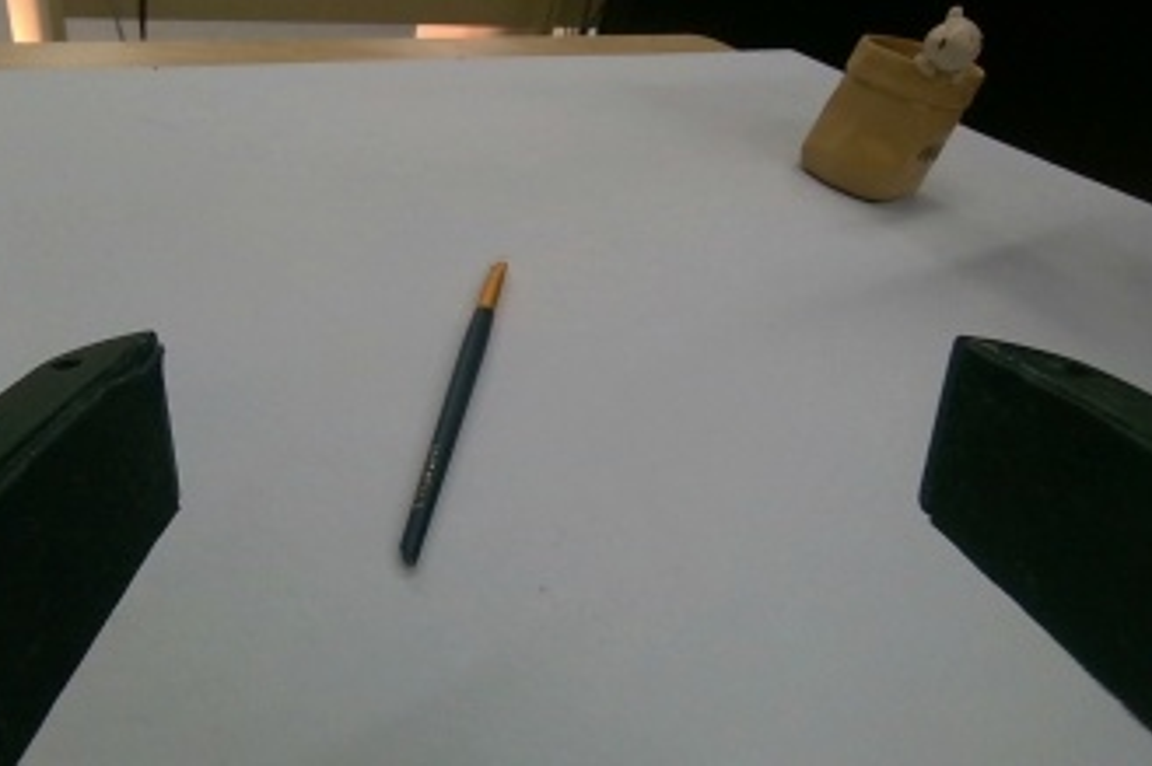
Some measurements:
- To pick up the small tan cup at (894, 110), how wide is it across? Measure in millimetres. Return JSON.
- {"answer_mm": 66}
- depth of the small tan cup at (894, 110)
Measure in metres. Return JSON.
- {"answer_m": 0.413}
